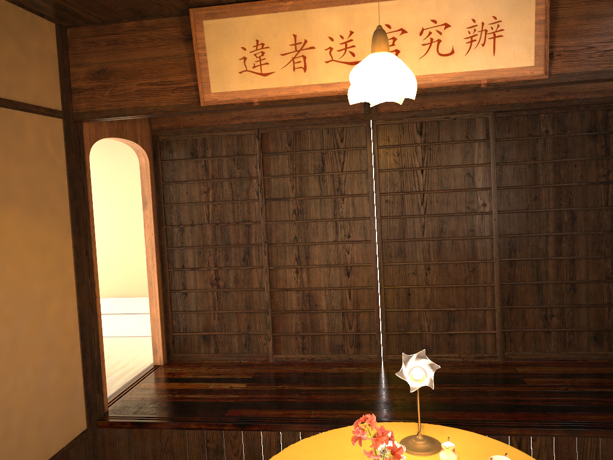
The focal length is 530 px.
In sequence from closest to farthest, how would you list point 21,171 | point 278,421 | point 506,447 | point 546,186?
point 506,447
point 21,171
point 278,421
point 546,186

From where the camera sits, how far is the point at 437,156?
426 cm

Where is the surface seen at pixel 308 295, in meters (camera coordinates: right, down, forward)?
(0.02, 0.69, 4.50)

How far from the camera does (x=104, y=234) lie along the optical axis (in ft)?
25.8

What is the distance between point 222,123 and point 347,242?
146 cm

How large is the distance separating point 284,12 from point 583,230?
286 centimetres

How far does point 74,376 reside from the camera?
3.35 m

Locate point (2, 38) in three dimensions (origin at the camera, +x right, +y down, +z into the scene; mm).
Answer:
(-1635, -945, 2851)

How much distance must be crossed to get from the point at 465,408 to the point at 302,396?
1116 mm

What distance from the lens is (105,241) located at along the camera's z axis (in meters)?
7.87

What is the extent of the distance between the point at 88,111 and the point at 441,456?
2.87 m

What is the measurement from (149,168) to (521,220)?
10.2 ft

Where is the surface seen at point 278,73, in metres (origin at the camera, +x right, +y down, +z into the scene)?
(-0.17, -0.85, 3.19)

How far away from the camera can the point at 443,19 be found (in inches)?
118

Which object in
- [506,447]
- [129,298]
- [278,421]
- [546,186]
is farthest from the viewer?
[129,298]

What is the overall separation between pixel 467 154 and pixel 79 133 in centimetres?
288

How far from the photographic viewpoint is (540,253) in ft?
13.9

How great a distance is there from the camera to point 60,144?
10.9ft

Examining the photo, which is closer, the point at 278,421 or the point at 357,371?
the point at 278,421

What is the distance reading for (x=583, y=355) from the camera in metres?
4.21

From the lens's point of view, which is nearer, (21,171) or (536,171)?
(21,171)

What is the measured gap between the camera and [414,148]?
4.29 m

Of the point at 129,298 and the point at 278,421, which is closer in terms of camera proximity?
the point at 278,421
